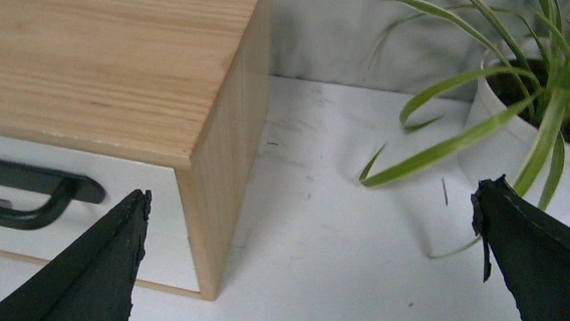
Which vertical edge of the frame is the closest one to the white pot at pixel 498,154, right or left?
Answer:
right
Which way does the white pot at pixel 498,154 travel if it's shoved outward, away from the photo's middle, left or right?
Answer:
right
